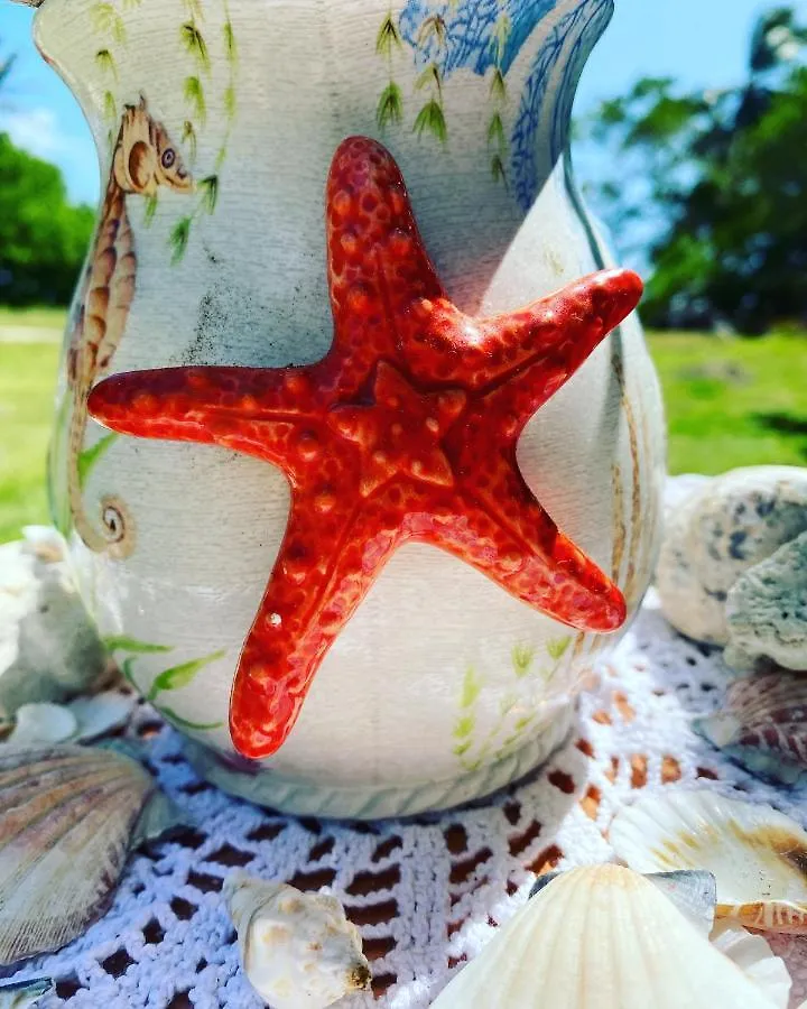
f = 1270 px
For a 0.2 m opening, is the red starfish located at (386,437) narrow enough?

yes

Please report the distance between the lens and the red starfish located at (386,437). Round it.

21 cm

